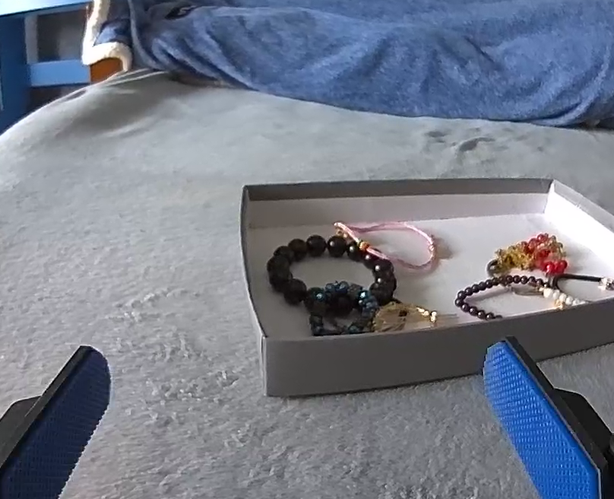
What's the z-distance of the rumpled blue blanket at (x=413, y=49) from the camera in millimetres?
Close to 874 mm.
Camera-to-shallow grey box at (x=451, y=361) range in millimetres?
Depth: 214 mm.
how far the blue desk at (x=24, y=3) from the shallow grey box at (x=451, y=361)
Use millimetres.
Roughly 1563 mm in a straight line.
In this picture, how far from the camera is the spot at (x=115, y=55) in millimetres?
Estimated at 851 mm.
